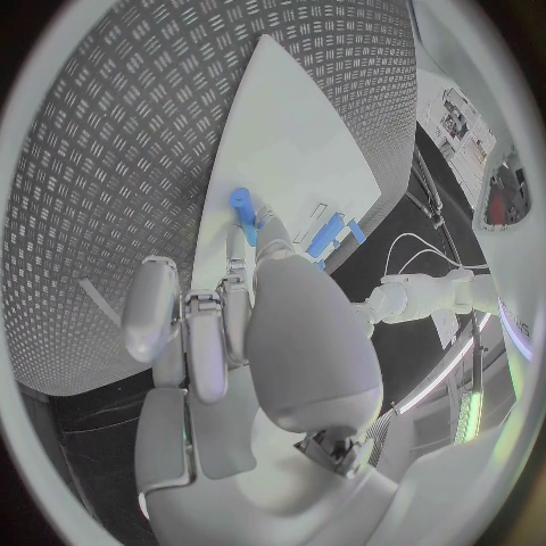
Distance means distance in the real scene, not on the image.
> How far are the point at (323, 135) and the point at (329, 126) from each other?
In the real scene, the point at (323, 135) and the point at (329, 126) are separated by 0.8 cm, point to point.
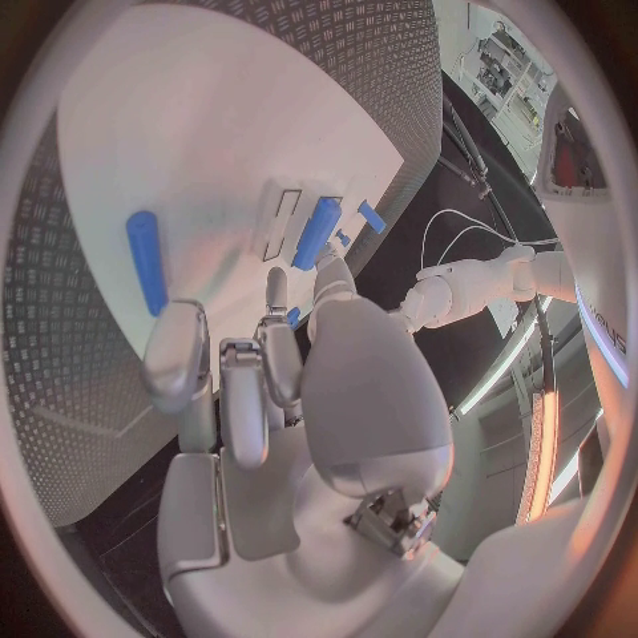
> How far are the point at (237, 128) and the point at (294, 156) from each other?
In the real scene, the point at (237, 128) and the point at (294, 156) are separated by 4.8 cm, point to point.
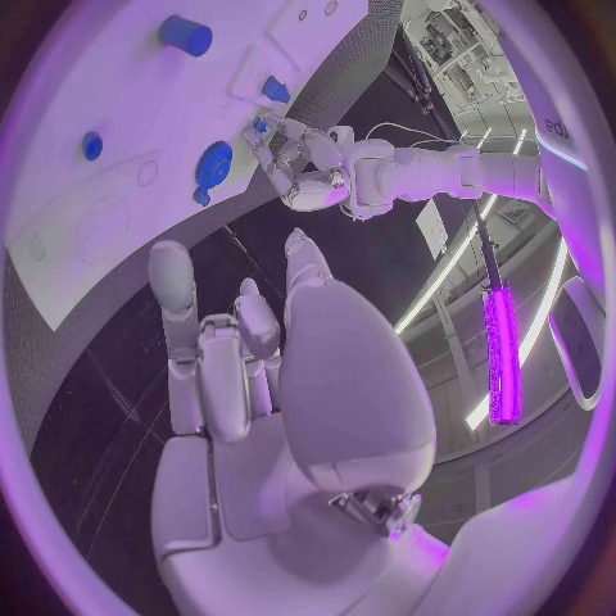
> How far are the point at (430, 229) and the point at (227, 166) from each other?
In the real scene, the point at (430, 229) and the point at (227, 166) are separated by 130.0 cm, point to point.
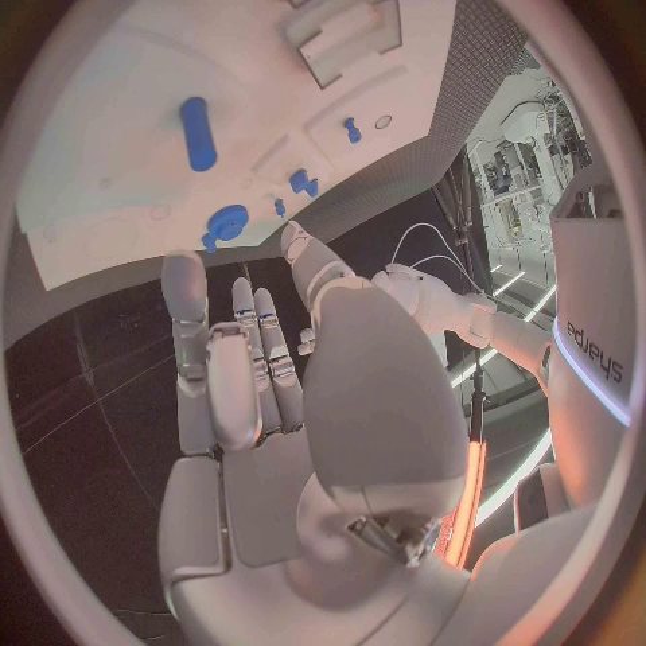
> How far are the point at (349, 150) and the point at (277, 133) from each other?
In the real scene, the point at (349, 150) and the point at (277, 133) are separated by 11.1 cm, point to point.
